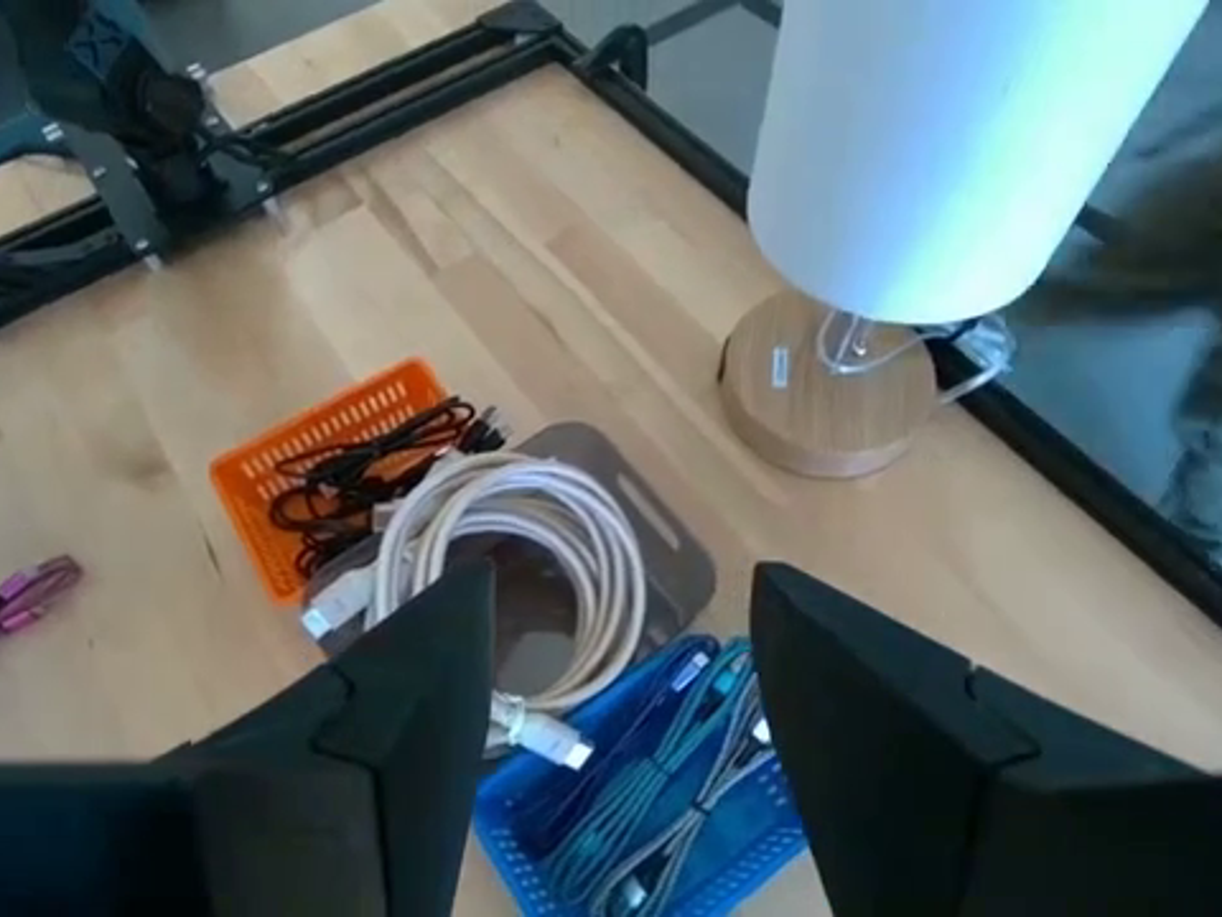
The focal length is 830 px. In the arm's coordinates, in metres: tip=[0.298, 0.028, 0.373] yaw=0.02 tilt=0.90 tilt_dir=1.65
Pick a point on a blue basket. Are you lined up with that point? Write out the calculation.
Blue basket: at (752, 839)
Going straight down, the gripper lands at: (624, 851)
Offset right in the picture ≈ 0.064 m
Offset up in the picture ≈ 0.006 m
Picture right, in the arm's axes = (cos(yaw), sin(yaw)) = (cos(0.02), sin(0.02)) = (1.000, 0.020)
Picture up, in the arm's axes = (-sin(yaw), cos(yaw)) = (-0.020, 1.000)
Move = offset right × picture right + offset up × picture up = 0.064 × (1.000, 0.020) + 0.006 × (-0.020, 1.000) = (0.064, 0.007) m
New position = tip + move = (0.298, 0.028) + (0.064, 0.007) = (0.362, 0.035) m
Distance to move = √(0.064² + 0.007²) = 0.064 m
Lined up (within 0.02 m)? 0.064 ≥ 0.02, so no
